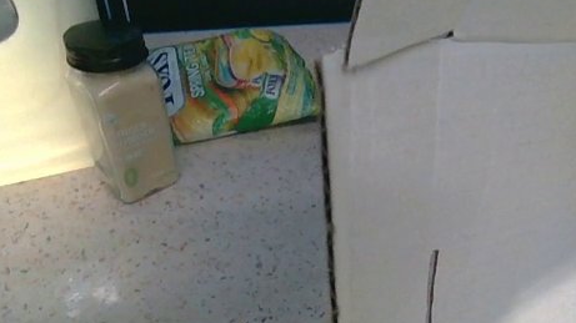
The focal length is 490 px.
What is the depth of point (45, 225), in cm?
30.3
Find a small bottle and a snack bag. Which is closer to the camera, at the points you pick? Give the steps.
Small bottle: pixel (115, 86), depth ≈ 26.8 cm
Snack bag: pixel (243, 80), depth ≈ 38.8 cm
Depths: 26.8 < 38.8
Closer: small bottle
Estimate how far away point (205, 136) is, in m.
0.371
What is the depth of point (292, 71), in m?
0.402
